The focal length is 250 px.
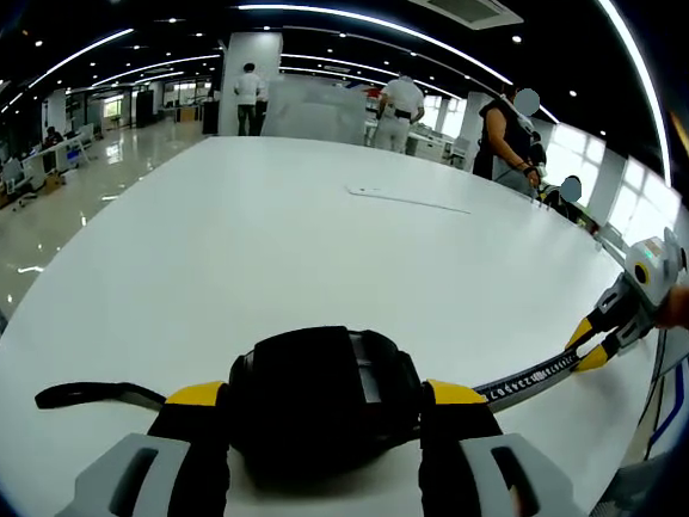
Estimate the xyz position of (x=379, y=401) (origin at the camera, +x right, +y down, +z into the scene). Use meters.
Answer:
(0.012, 0.046, 0.071)

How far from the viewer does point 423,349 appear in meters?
0.195

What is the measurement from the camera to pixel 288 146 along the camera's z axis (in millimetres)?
774

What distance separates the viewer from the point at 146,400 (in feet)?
0.346

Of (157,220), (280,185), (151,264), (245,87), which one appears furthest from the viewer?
(245,87)

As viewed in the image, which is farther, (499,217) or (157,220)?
(499,217)

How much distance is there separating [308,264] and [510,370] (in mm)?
233

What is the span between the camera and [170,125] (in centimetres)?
399.1

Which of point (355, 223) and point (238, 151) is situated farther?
point (238, 151)

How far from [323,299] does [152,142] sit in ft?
17.514

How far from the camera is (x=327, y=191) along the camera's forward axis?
1.486 feet

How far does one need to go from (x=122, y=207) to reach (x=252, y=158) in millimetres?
364

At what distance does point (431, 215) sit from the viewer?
0.462 metres

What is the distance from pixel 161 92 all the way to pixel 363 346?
661.1 cm

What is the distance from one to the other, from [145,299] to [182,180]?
1.100 feet

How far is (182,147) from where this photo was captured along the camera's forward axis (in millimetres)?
3267

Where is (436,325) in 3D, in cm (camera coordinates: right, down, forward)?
(8.7, 6.2, 22.2)

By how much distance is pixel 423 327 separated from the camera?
0.217 metres

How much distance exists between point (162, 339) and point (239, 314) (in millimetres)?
68

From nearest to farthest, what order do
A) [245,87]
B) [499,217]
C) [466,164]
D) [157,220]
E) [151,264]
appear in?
[151,264]
[157,220]
[499,217]
[245,87]
[466,164]

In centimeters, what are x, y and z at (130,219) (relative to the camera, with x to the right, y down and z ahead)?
(-31.7, -6.4, 27.3)

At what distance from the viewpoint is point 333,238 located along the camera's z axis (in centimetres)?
31.7

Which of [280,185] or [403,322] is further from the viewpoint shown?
[280,185]
